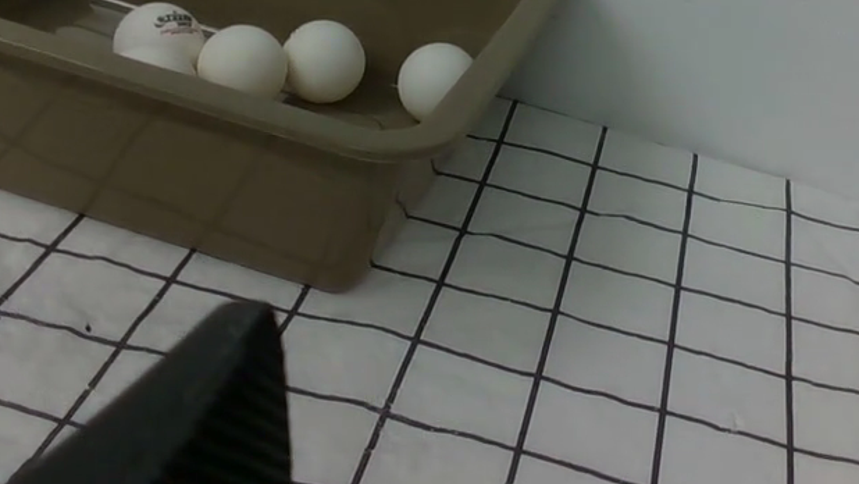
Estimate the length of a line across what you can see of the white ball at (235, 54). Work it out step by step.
Real size ~ 3.8 cm
Endpoints: (204, 45), (285, 70)
Size in pixels = sqrt((285 - 204)**2 + (70 - 45)**2) = 85 px
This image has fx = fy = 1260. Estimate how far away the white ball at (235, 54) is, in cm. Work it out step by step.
Distance = focal length * real size / size in pixels = 1260 * 3.8 / 85 = 56.3 cm
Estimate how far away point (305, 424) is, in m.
0.429
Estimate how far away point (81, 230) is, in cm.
49.9
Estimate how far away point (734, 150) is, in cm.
64.3
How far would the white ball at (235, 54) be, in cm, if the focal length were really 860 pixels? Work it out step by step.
Distance = focal length * real size / size in pixels = 860 * 3.8 / 85 = 38.4 cm
